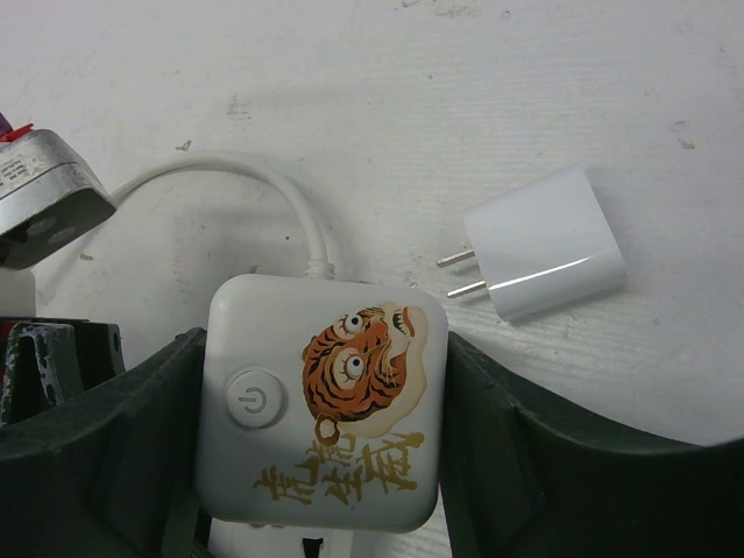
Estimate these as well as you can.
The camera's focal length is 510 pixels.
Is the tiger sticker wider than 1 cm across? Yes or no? yes
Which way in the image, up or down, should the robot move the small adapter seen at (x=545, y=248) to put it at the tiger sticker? down
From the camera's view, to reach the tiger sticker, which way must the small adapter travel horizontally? left
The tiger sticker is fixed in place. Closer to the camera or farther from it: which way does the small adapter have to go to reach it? closer
